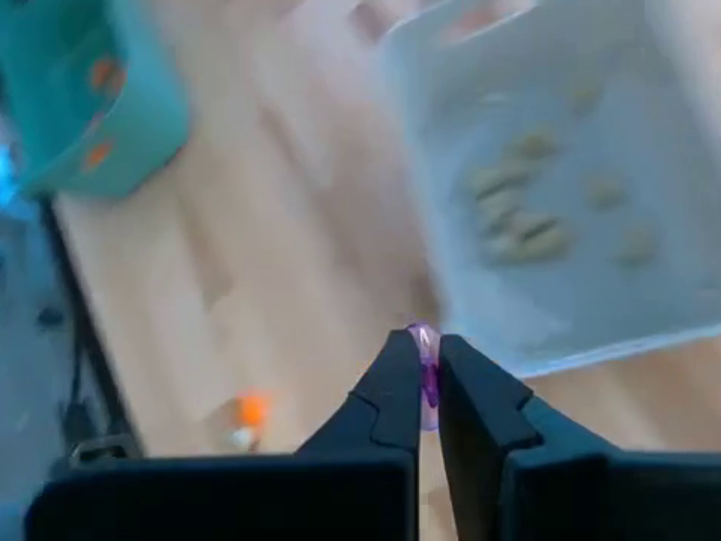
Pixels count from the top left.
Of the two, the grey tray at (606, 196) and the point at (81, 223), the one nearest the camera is the grey tray at (606, 196).
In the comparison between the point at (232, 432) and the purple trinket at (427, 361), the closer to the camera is the purple trinket at (427, 361).
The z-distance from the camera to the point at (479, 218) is 30cm.
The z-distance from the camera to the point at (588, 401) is 26cm.
